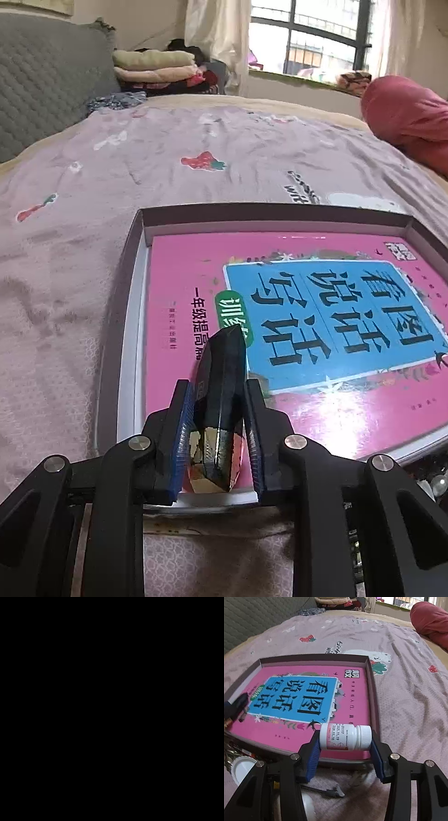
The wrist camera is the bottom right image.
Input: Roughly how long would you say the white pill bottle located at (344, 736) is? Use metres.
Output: Approximately 0.044 m.
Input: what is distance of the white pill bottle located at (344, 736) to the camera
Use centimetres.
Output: Approximately 9.6 cm.
